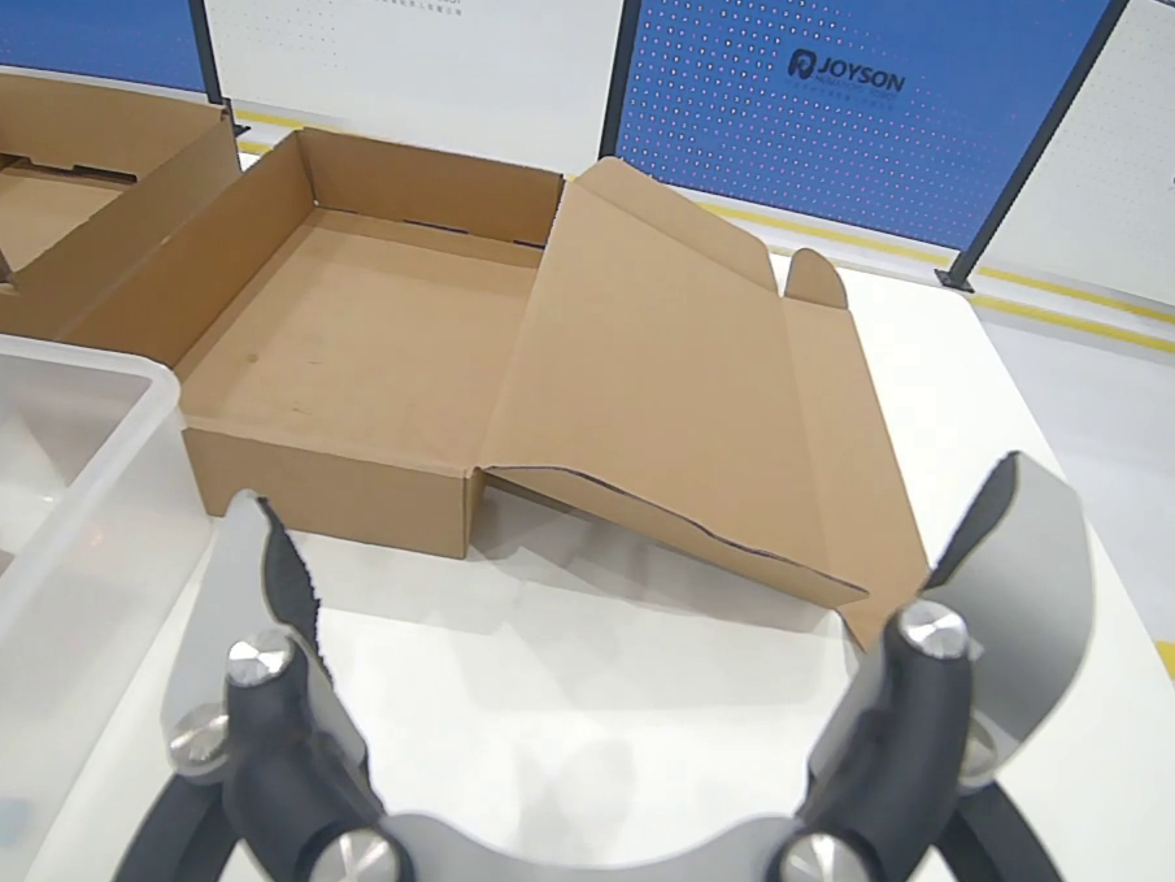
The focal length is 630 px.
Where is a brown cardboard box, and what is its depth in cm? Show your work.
Location: (364, 320)
Opposite edges: (124, 277), (884, 431)
Span in pixels = √((884 - 124)² + (431 - 277)²) = 775 px
Actual span ≈ 48.0 cm
Depth = focal length × actual span / span in pixels = 630 × 48.0 / 775 = 39.0 cm
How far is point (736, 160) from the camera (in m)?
2.260
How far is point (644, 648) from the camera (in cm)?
30.2
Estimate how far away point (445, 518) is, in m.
0.293
